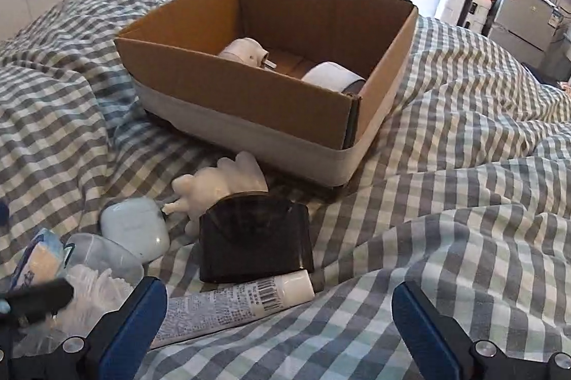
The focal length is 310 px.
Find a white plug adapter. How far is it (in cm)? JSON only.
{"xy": [245, 50], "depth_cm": 30.3}
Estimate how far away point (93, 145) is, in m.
0.229
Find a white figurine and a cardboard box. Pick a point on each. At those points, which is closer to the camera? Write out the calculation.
White figurine: pixel (220, 185), depth ~ 22.1 cm
Cardboard box: pixel (229, 93), depth ~ 19.9 cm
Comparison: 19.9 < 22.1
Closer: cardboard box
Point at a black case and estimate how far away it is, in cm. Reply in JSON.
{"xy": [256, 240], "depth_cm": 18.9}
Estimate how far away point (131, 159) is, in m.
0.257
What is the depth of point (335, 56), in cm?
33.9
